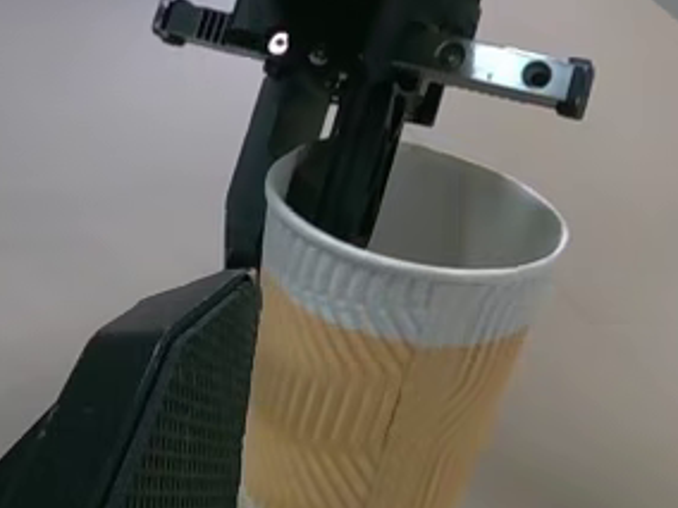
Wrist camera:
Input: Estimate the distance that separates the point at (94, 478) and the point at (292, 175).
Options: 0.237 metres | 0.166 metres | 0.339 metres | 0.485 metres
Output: 0.166 metres
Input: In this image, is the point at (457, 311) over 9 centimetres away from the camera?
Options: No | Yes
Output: Yes
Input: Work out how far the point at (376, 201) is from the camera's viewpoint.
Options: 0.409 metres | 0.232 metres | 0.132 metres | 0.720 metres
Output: 0.232 metres
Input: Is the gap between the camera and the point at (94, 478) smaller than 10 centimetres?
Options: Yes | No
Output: Yes
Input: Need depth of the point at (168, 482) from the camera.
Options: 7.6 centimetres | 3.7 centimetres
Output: 7.6 centimetres
